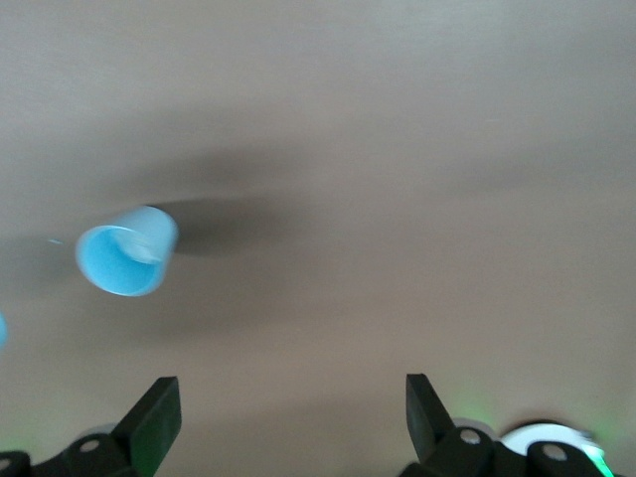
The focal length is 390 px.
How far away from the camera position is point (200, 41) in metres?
0.362

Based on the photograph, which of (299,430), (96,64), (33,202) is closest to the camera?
(96,64)

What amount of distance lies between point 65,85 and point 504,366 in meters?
0.642

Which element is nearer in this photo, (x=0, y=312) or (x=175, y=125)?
(x=175, y=125)

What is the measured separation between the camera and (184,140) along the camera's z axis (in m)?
0.402

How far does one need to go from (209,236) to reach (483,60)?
34.6 cm

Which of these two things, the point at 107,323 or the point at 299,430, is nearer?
the point at 107,323

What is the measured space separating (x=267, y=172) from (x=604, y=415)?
64.8cm

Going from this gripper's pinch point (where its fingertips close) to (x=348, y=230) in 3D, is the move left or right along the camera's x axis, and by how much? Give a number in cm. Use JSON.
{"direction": "right", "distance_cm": 4.3}

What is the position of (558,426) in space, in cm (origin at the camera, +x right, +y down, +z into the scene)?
(37.8, 29.6, 60.4)

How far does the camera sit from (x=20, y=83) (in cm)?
37.2

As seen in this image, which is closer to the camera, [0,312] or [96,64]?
[96,64]

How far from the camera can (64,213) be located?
0.431 metres

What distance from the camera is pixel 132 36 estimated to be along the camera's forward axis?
35.8 centimetres

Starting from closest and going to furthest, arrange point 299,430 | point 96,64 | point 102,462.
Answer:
point 102,462, point 96,64, point 299,430

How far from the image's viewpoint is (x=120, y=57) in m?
0.365

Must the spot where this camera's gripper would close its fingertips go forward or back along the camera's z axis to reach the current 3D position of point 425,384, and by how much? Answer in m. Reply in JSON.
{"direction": "back", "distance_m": 0.027}

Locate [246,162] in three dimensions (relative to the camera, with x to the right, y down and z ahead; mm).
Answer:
(-79, -83, 414)

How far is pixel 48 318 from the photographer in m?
0.492

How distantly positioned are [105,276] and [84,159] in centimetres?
13.4

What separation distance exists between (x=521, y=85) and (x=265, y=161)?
27.3cm

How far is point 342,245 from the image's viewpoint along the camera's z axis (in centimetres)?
46.1

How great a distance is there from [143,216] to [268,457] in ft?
1.489

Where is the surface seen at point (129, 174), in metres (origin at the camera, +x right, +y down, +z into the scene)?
(-0.207, -0.071, 0.415)

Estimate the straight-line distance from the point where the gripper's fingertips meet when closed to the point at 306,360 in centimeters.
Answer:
38.9

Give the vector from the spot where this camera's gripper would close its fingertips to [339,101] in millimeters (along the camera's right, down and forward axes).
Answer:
(30, -200, 226)

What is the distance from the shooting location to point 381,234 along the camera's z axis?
17.93 inches
